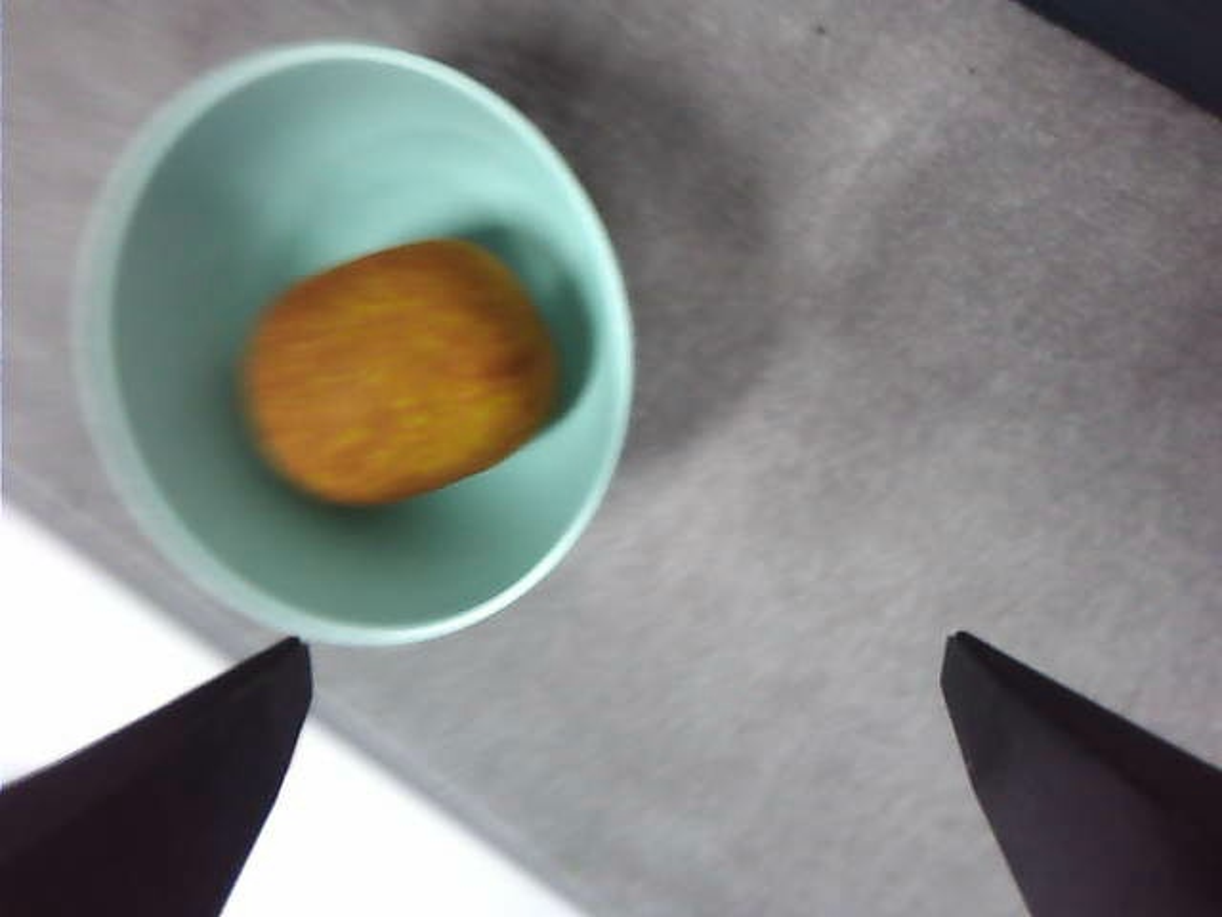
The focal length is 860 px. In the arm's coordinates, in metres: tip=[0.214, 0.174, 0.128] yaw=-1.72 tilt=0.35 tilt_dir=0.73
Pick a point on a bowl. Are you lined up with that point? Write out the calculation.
Bowl: pixel (174, 191)
Going straight down, the gripper lands at: (735, 514)
Error right in the picture ≈ -0.117 m
Error up in the picture ≈ 0.074 m
Picture right, in the arm's axes = (cos(yaw), sin(yaw)) = (cos(-1.72), sin(-1.72)) = (-0.149, -0.989)
Picture up, in the arm's axes = (-sin(yaw), cos(yaw)) = (0.989, -0.149)
Move = error right × picture right + error up × picture up = -0.117 × (-0.149, -0.989) + 0.074 × (0.989, -0.149) = (0.091, 0.105) m
Target = tip + move = (0.214, 0.174) + (0.091, 0.105) = (0.305, 0.279) m
Distance to move = √(0.091² + 0.105²) = 0.139 m
Lined up (within 0.02 m)? 0.139 ≥ 0.02, so no
